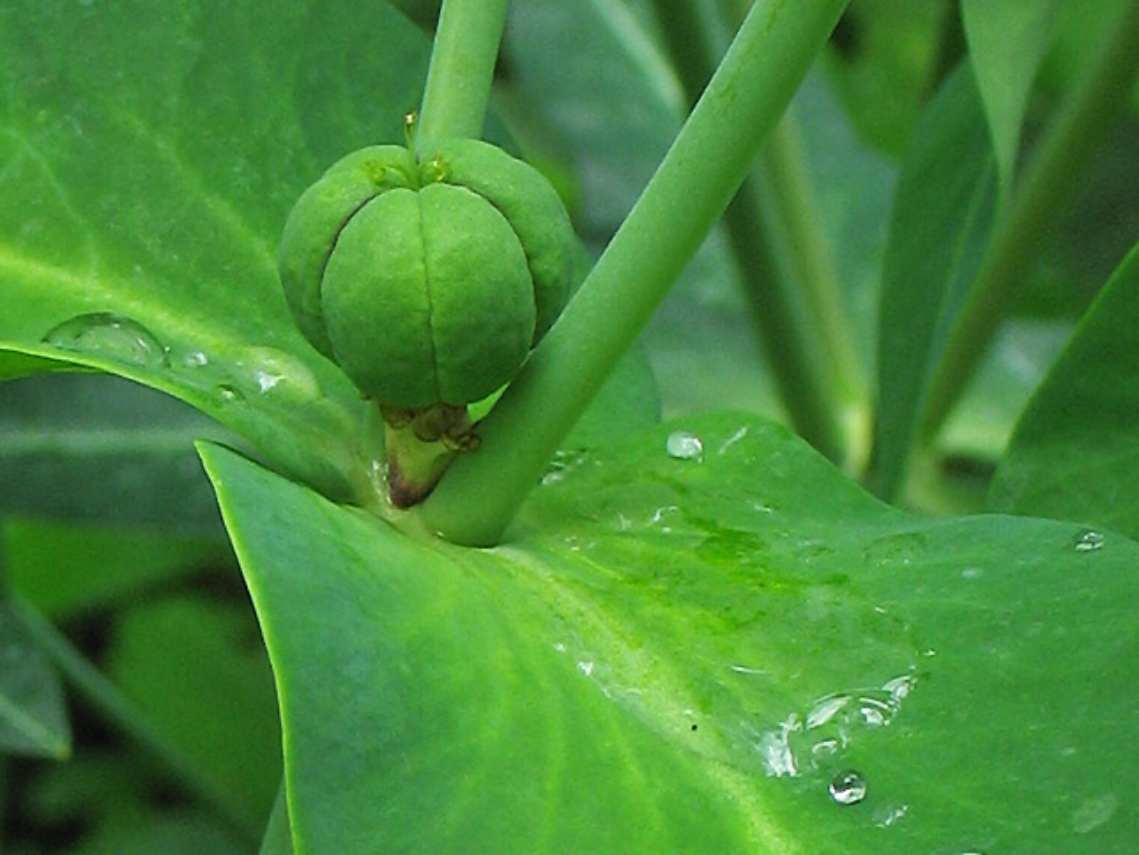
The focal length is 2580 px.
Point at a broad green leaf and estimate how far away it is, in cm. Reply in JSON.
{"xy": [931, 259], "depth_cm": 16.2}
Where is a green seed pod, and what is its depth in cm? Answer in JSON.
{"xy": [428, 268], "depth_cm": 11.3}
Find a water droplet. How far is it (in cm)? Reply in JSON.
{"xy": [830, 728], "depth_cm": 11.0}
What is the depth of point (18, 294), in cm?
12.5
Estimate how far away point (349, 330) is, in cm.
11.4
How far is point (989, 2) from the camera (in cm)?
13.4
